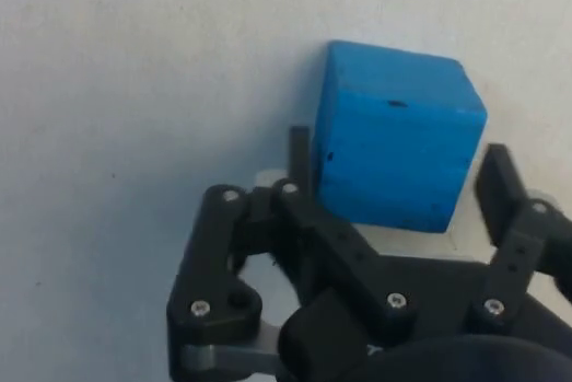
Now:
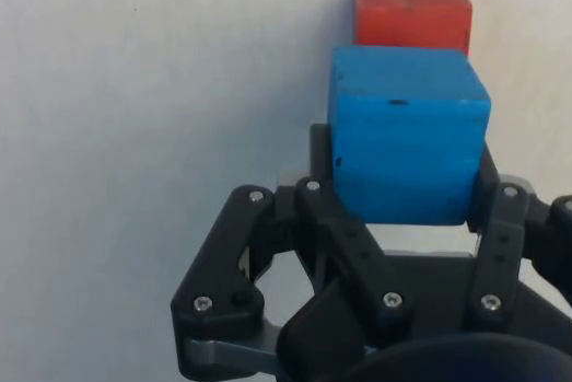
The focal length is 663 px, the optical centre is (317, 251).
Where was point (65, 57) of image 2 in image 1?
out of view
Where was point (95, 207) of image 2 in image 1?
out of view
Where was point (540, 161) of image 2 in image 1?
out of view
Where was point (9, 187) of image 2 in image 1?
out of view
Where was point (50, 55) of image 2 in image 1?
out of view
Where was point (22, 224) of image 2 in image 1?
out of view
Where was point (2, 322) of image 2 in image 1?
out of view
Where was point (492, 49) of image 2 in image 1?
out of view
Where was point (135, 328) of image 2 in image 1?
out of view
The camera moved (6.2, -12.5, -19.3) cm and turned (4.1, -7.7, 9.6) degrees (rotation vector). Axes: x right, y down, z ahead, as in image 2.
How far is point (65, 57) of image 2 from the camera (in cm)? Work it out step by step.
Same point in image 1: out of view, so can't triangulate
Depth by eye ≈ 35.0 cm
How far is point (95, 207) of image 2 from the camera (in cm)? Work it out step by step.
Same point in image 1: out of view, so can't triangulate
Depth by eye ≈ 39.7 cm
